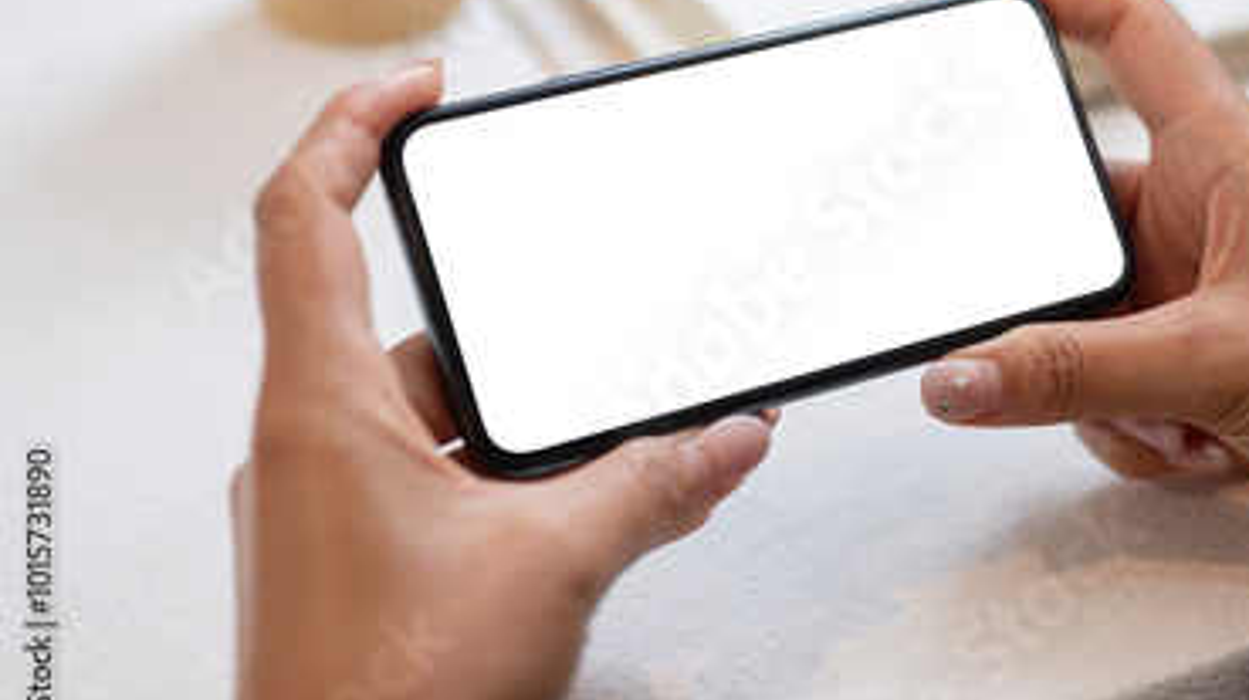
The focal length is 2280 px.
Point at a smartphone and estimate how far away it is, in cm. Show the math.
Pixel: (749, 224)
Edge pixels: (424, 299), (1088, 143)
Size in pixels = √((1088 − 424)² + (299 − 143)²) = 682 px
Physical size ≈ 14.3 cm
Distance = focal length × physical size / size in pixels = 2280 × 14.3 / 682 = 47.8 cm
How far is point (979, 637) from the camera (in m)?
0.469
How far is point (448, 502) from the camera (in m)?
0.428
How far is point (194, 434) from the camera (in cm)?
49.8
